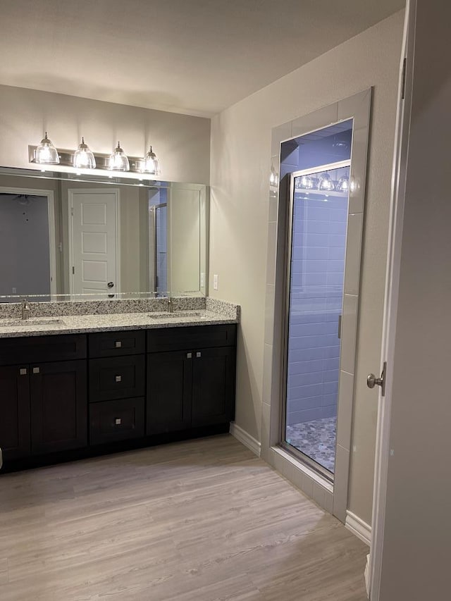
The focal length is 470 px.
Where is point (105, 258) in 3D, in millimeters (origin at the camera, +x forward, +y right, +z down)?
(3533, -911, -321)

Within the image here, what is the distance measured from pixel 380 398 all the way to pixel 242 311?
187cm

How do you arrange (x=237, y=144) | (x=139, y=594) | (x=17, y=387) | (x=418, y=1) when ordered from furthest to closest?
1. (x=237, y=144)
2. (x=17, y=387)
3. (x=139, y=594)
4. (x=418, y=1)

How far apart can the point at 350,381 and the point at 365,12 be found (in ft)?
5.65

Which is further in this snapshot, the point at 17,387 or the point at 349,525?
the point at 17,387

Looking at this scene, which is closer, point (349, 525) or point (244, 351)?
point (349, 525)

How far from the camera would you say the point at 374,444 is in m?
2.26

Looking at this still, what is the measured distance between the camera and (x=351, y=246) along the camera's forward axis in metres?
2.36

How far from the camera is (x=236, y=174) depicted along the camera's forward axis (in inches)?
136

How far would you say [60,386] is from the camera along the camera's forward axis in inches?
117

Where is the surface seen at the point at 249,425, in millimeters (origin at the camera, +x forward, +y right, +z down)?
(3406, 173, 912)

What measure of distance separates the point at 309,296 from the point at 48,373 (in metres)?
1.78

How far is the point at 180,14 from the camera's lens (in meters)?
2.09

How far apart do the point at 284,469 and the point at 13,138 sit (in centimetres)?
282

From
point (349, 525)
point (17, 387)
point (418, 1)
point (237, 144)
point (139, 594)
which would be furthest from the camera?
point (237, 144)

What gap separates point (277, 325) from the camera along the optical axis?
3074 millimetres

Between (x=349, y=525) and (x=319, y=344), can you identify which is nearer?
(x=349, y=525)

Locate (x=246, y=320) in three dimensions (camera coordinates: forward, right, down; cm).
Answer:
(341, 15, 15)

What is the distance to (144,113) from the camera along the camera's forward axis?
3516mm

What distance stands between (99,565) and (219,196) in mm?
2614

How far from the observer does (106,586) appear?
1.98 m

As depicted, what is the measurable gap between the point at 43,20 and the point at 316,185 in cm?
179

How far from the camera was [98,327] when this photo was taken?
9.95ft
